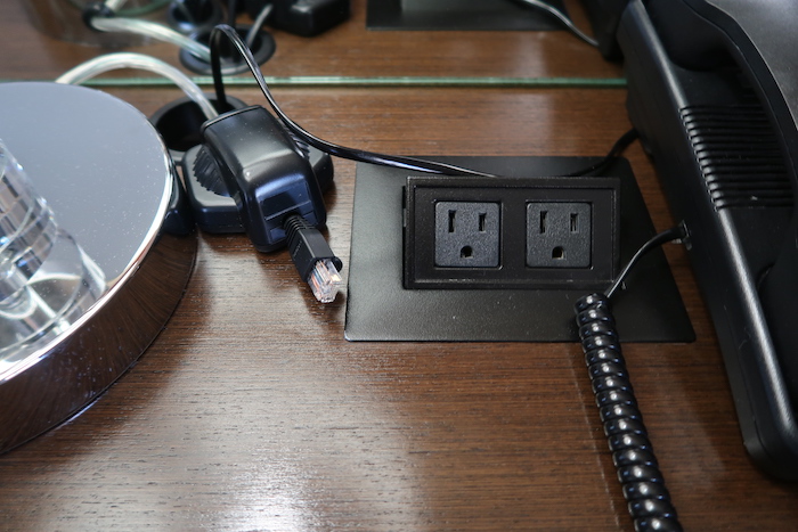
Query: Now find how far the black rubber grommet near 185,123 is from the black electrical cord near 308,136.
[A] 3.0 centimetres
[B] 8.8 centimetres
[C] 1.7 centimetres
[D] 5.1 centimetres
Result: [B] 8.8 centimetres
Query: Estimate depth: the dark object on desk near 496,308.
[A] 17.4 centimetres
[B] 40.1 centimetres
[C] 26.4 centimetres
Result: [B] 40.1 centimetres
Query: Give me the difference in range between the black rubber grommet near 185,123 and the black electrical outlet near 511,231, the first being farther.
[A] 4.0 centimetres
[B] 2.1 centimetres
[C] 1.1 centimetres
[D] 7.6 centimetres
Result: [D] 7.6 centimetres
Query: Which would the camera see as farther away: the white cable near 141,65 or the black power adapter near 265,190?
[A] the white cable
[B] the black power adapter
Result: [A] the white cable
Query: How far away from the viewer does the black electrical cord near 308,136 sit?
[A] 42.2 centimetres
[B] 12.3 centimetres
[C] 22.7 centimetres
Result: [A] 42.2 centimetres
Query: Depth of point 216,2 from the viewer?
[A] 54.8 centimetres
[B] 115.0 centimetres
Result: [A] 54.8 centimetres
